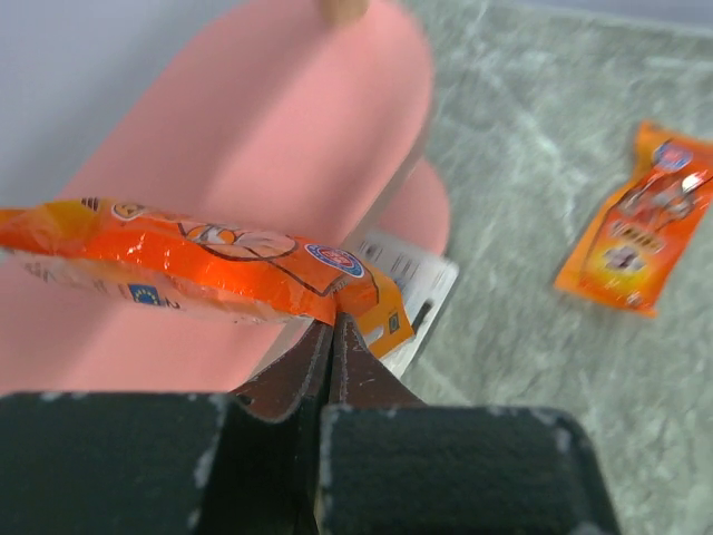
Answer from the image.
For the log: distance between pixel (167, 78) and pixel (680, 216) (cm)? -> About 38.9 centimeters
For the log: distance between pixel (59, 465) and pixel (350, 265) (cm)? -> About 13.3 centimeters
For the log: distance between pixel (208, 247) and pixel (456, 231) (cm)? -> About 28.7 centimeters
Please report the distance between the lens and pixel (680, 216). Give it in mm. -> About 340 millimeters
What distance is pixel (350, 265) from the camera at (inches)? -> About 6.3 inches
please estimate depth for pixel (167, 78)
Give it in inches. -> About 10.8 inches
